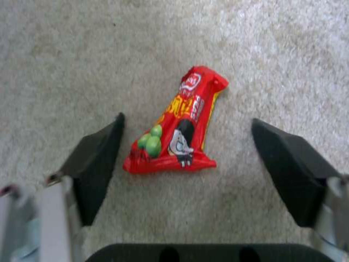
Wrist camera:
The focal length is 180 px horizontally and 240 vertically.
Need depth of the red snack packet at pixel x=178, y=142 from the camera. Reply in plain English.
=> The z-distance from the camera to the red snack packet at pixel x=178, y=142 is 0.105 m.
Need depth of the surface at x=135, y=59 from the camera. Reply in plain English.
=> The z-distance from the camera to the surface at x=135, y=59 is 0.138 m.
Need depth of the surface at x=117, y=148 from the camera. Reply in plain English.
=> The z-distance from the camera to the surface at x=117, y=148 is 0.113 m.
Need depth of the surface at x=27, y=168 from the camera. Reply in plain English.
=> The z-distance from the camera to the surface at x=27, y=168 is 0.120 m.
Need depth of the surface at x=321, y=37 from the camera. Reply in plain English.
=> The z-distance from the camera to the surface at x=321, y=37 is 0.139 m.
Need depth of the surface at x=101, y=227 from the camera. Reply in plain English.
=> The z-distance from the camera to the surface at x=101, y=227 is 0.109 m.
